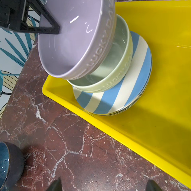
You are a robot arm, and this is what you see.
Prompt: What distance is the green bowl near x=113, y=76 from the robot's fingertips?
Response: The fingertips are 17.7 centimetres from the green bowl near x=113, y=76.

